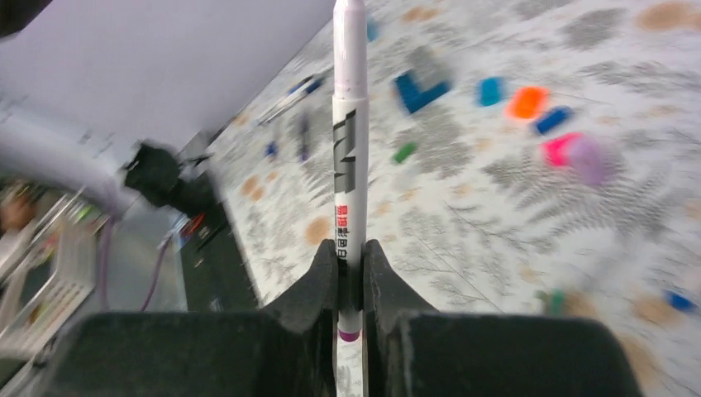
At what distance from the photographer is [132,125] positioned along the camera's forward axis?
82.5 cm

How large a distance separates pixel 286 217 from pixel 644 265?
403 mm

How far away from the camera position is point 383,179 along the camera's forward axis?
44.5 cm

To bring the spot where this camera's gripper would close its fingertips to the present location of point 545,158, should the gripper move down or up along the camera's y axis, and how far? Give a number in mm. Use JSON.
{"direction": "up", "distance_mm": 60}

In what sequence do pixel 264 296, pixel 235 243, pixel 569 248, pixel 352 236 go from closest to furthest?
pixel 352 236 → pixel 569 248 → pixel 264 296 → pixel 235 243

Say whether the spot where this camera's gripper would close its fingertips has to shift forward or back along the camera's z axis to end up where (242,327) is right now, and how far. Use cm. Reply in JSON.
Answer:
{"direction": "back", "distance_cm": 11.6}

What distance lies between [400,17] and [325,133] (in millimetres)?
255

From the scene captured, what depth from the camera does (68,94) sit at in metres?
0.742

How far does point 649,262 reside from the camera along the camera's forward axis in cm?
25.3

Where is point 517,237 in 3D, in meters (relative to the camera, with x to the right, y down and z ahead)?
(0.144, 0.031, 0.315)

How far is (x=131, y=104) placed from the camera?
0.801 meters

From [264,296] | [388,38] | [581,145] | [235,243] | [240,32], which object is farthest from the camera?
[240,32]

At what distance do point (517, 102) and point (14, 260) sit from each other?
1546mm

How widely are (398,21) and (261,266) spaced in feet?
1.549

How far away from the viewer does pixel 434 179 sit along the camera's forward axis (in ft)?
1.316

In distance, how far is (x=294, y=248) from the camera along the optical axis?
0.473m

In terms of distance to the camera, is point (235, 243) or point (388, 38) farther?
point (388, 38)

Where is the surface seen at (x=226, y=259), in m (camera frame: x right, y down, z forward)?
(-0.195, 0.086, 0.545)

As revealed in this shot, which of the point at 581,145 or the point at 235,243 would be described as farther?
the point at 235,243

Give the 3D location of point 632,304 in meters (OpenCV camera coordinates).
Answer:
(0.194, 0.071, 0.246)

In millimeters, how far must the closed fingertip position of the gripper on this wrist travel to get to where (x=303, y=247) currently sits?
323

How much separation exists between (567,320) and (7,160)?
1003 mm

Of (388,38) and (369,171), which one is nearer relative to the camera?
(369,171)

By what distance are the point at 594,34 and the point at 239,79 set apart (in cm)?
74.1

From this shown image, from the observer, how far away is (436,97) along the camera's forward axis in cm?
46.2

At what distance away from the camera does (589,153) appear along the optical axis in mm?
313

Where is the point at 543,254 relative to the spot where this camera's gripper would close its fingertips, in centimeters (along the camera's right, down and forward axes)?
(15.9, 2.5, 14.7)
